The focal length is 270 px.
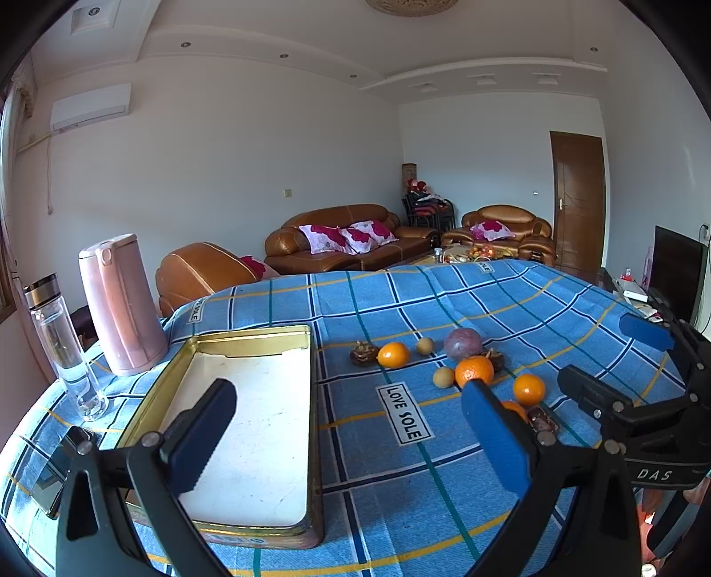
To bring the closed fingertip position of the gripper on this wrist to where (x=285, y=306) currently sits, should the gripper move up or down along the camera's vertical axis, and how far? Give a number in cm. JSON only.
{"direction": "up", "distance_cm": 3.1}

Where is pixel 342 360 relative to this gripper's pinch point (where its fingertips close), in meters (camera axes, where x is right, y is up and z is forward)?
(-0.007, -0.045, 0.249)

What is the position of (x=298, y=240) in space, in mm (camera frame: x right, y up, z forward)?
(-481, 626, 2597)

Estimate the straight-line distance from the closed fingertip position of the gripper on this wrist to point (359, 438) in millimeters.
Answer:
152

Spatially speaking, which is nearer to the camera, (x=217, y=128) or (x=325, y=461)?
(x=325, y=461)

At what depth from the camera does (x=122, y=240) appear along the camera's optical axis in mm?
315

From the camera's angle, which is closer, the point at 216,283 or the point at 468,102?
the point at 216,283

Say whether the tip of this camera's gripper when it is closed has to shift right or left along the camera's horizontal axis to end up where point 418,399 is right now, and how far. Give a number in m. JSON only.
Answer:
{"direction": "right", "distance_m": 0.081}

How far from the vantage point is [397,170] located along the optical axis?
13.627 feet

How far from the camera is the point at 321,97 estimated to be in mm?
2799

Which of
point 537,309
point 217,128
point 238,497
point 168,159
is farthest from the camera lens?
point 217,128

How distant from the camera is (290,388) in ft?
1.058

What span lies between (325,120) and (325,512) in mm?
3789

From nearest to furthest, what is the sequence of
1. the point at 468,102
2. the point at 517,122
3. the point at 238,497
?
the point at 238,497 < the point at 517,122 < the point at 468,102

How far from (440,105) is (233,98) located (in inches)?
129.95

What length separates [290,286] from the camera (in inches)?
20.72

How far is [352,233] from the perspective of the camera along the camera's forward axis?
281.7 centimetres

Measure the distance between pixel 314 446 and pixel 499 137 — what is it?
4611 mm

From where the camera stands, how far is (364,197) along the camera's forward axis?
3.707 meters

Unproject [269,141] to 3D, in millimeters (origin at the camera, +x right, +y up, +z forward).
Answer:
(-853, 1779, 2512)

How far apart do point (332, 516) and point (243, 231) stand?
9.076ft

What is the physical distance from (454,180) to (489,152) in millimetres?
786

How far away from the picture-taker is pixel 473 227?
335.5cm

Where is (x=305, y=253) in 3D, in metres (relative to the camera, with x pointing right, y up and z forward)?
(-0.405, 0.481, 2.530)

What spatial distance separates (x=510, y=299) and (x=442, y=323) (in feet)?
0.564

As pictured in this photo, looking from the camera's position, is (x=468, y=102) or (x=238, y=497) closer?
(x=238, y=497)

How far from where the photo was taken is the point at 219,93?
190.9cm
